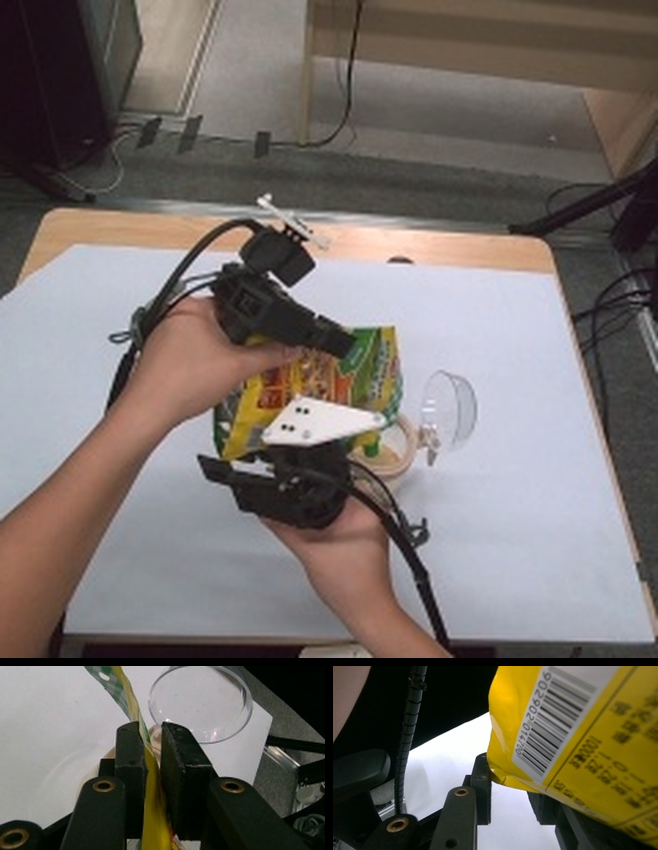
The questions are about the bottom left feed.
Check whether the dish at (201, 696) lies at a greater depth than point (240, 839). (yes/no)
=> Yes.
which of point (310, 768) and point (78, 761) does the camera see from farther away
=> Point (310, 768).
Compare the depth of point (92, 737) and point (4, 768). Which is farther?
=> Point (92, 737).
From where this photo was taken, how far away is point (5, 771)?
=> 25.8 cm.
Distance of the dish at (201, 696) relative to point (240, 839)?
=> 16.9 cm.
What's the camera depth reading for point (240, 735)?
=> 44.3 cm.
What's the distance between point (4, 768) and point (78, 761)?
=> 7.9 cm.
